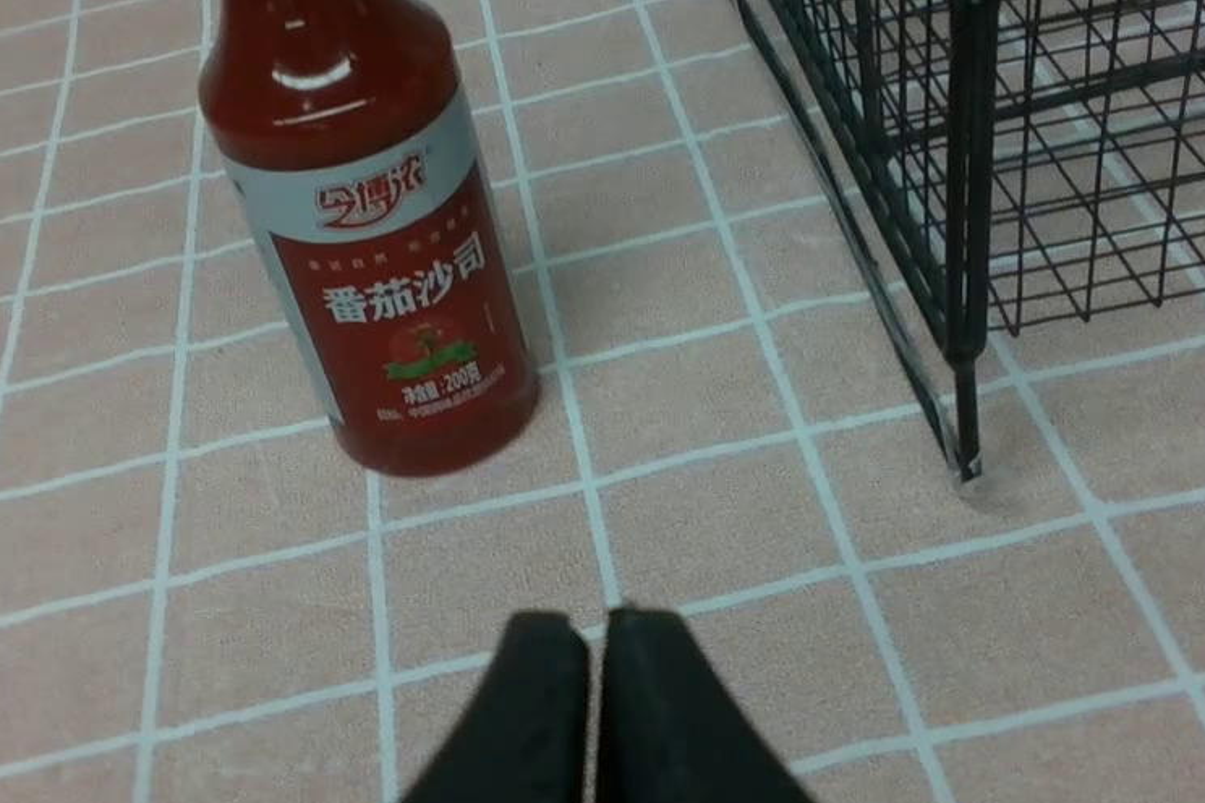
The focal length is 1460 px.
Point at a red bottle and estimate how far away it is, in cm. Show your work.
Location: (331, 89)
Endpoints: (214, 140), (458, 72)
Size in pixels = √((458 - 214)² + (140 - 72)²) = 253 px
True size ≈ 4.7 cm
Distance = focal length × true size / size in pixels = 1460 × 4.7 / 253 = 27.1 cm
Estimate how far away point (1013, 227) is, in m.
0.358
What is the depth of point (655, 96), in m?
0.430
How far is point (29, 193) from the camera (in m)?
0.450
